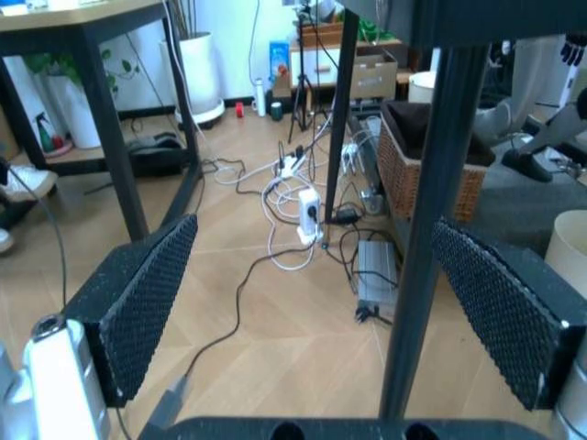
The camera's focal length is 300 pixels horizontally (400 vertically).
Operator: Depth of the point at (537, 178) from the viewer in m?
Robot: 1.30 m from the camera.
Operator: How far is the point at (446, 353) from the point at (420, 80) in m?
Robot: Roughly 0.98 m in a straight line.
Operator: what is distance of the point at (391, 45) to the camera
Report lengths in m.
Robot: It's roughly 2.18 m from the lens.
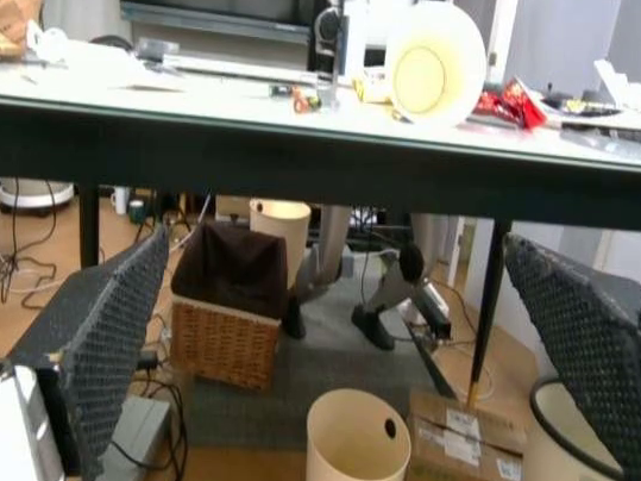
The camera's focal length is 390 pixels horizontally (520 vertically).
Operator: Depth of the wicker basket at (228, 304) from the viewer in m?
Robot: 1.04 m from the camera.
Operator: How far is the point at (590, 174) from the point at (507, 143) in m?
Robot: Roughly 0.06 m in a straight line.
Operator: what is distance of the cream bucket at (358, 441) to the camera
Report lengths in m.
Robot: It's roughly 0.94 m from the lens.
